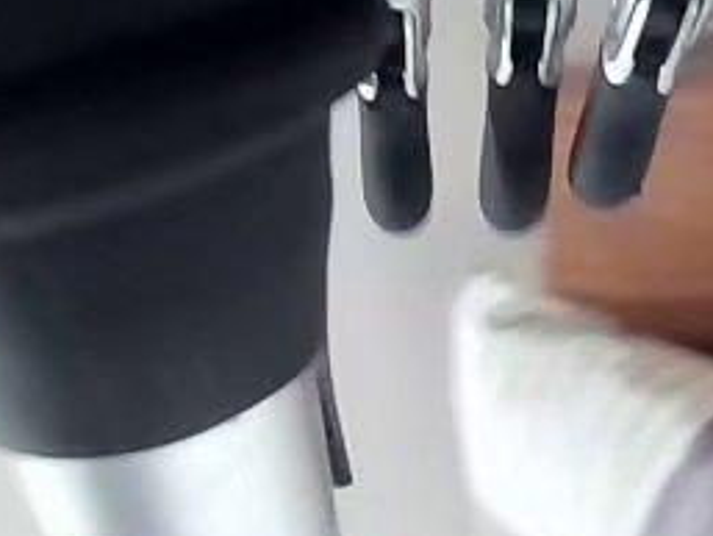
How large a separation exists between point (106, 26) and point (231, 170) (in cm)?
1.3

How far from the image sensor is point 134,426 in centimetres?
6.9

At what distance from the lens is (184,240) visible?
62 mm

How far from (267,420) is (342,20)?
35 mm

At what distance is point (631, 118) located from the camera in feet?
0.51

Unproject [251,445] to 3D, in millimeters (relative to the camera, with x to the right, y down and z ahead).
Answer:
(-9, 16, 76)

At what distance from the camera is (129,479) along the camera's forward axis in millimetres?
72

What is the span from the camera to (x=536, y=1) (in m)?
0.15

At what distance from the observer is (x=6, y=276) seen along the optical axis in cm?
6.3

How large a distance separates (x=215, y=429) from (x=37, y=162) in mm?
27

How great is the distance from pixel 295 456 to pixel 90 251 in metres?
0.03

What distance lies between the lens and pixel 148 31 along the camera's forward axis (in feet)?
0.17

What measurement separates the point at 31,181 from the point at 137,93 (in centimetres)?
1.0

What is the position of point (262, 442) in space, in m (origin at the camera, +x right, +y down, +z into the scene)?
(-0.008, 0.016, 0.076)

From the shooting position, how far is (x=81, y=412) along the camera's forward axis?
0.07 meters

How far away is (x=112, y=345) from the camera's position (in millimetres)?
65

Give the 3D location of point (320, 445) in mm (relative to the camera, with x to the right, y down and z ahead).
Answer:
(-4, 19, 87)
